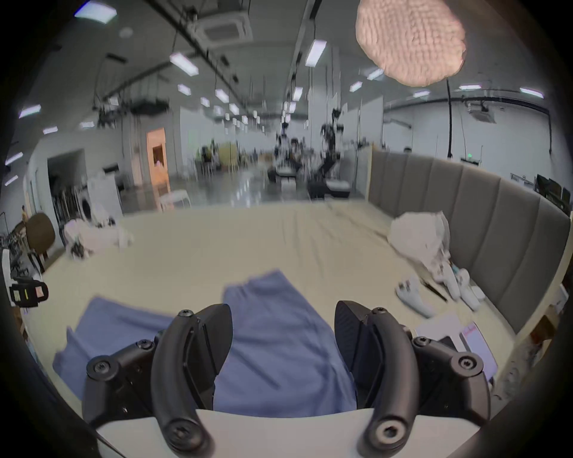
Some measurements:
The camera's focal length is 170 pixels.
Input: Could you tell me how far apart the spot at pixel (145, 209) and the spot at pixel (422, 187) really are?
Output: ~4.33 m
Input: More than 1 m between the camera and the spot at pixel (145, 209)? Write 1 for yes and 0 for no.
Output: 1
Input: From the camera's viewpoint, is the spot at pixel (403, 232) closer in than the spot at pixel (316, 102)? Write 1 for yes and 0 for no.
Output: 1
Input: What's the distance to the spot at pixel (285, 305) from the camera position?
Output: ~0.35 m
